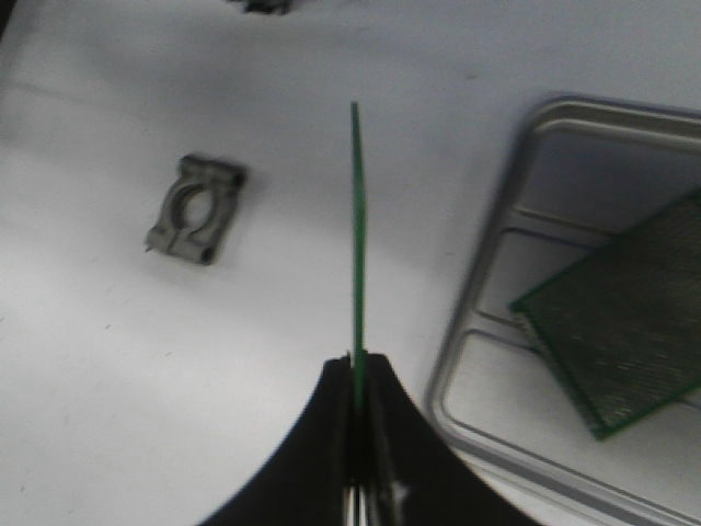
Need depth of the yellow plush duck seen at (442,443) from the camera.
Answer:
Yellow plush duck not visible
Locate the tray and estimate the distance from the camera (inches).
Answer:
(494,319), 8.8 inches
